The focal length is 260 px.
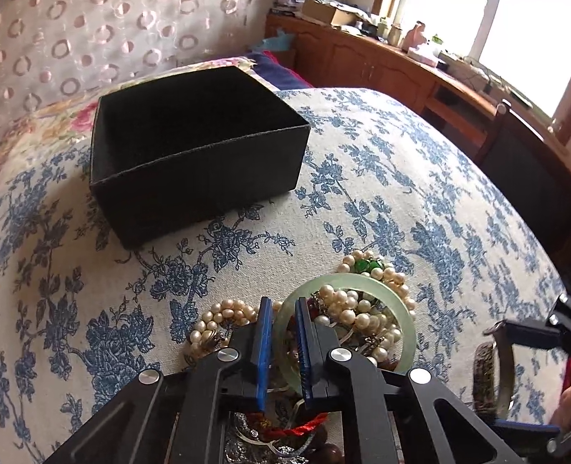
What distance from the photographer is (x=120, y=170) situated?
170 mm

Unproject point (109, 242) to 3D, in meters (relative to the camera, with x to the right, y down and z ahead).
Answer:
(-0.115, 0.006, 0.140)

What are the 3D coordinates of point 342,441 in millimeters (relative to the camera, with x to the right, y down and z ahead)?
(28, 103, 93)

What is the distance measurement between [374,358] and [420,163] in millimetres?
224

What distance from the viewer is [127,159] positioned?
7.33 inches

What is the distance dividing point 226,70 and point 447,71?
1577mm

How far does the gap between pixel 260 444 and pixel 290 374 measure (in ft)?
0.11

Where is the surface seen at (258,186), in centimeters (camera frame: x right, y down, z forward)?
(-1.7, -2.9, 16.2)

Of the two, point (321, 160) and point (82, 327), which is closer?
point (82, 327)

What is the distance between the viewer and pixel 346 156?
22.8cm

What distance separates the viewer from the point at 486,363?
12.4cm

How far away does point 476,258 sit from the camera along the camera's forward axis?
18.0 centimetres

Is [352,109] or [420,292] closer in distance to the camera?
[420,292]

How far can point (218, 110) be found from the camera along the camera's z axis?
8.58 inches

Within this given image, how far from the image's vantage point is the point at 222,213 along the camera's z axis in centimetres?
16.4

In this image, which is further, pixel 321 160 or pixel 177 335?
pixel 321 160

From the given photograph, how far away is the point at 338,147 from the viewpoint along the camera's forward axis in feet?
0.77

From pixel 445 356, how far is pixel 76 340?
224mm

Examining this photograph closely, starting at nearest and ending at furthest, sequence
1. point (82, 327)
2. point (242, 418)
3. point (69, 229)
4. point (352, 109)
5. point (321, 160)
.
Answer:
point (242, 418)
point (82, 327)
point (69, 229)
point (321, 160)
point (352, 109)

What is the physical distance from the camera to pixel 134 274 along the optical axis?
0.13 m

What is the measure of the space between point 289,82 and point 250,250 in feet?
3.59

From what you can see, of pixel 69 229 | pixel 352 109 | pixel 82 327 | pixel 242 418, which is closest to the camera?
pixel 242 418

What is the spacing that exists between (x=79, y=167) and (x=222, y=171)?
0.16m
